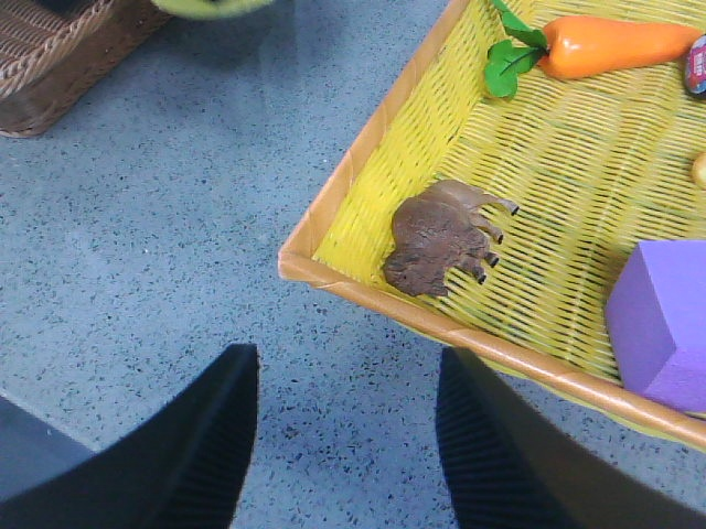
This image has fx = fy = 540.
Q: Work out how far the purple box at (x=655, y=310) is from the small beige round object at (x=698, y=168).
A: 16.3 cm or so.
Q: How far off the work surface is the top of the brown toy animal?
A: Its top is 4.3 cm up.
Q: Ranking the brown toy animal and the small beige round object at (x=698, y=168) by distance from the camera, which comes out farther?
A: My answer is the small beige round object.
